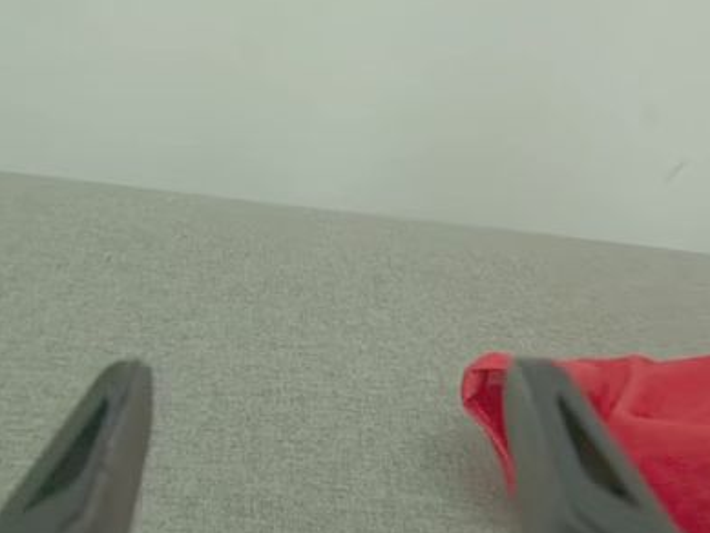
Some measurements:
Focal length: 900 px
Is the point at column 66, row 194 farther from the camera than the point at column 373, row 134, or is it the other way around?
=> the point at column 373, row 134
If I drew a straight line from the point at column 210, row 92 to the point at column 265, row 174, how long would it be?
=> roughly 6.5 cm
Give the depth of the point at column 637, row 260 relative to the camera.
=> roughly 43.8 cm
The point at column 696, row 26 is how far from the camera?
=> roughly 59.0 cm
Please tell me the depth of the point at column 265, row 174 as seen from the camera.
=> roughly 60.3 cm
